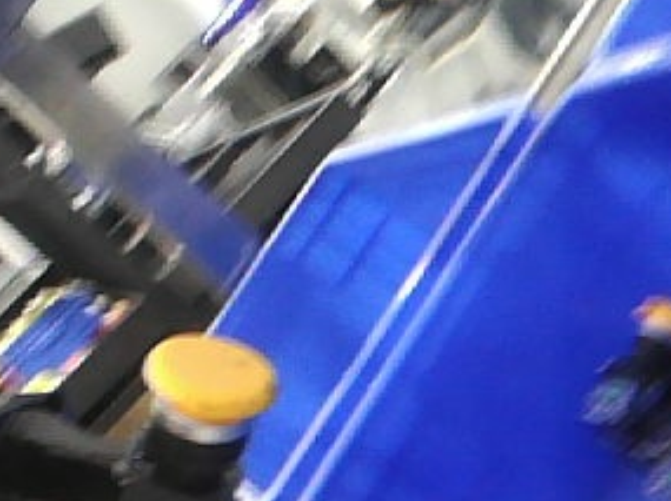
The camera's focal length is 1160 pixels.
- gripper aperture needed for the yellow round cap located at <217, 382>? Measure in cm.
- 3.7 centimetres
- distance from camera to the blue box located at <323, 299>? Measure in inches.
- 44.1 inches
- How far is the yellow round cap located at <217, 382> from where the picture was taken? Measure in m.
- 0.325 metres
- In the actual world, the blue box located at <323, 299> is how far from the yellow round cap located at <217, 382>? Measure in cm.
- 80.1 centimetres
